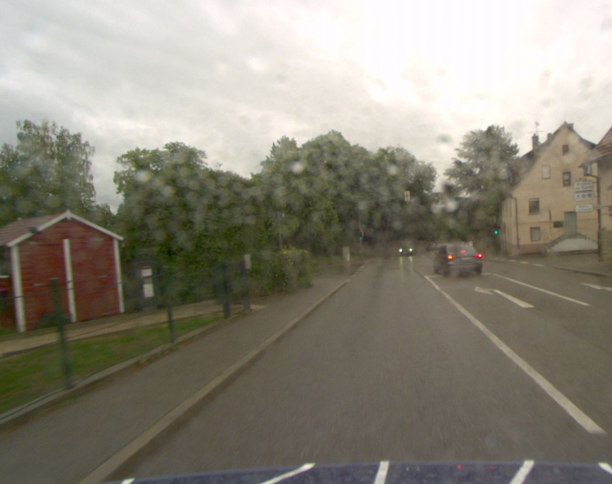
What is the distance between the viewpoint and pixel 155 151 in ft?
226

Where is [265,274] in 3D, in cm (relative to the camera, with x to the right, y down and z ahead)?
(-101, 95, 1284)

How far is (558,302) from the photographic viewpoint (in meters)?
9.91

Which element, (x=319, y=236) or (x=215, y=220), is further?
(x=319, y=236)

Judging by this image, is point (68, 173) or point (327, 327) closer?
point (327, 327)

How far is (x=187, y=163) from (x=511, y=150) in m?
46.8

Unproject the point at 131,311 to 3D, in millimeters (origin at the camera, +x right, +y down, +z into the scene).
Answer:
(-3730, 1552, 10472)

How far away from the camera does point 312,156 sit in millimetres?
49006

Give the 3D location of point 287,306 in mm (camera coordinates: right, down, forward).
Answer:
(-348, 1724, 11632)

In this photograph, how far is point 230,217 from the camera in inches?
464

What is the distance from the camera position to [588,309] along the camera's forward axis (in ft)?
28.6

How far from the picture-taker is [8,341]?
9.02 meters

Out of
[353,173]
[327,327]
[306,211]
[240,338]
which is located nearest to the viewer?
[240,338]

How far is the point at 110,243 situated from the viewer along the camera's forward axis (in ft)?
33.7

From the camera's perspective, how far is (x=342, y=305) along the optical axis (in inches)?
462

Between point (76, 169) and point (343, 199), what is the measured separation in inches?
1103

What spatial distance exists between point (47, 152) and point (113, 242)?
145ft

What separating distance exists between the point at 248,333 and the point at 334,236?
110 ft

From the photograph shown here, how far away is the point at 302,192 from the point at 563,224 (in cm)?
2220

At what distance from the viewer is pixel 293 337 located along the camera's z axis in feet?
26.5

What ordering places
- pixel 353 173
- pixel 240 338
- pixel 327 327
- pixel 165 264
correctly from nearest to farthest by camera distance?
pixel 240 338, pixel 327 327, pixel 165 264, pixel 353 173

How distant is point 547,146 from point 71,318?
116ft
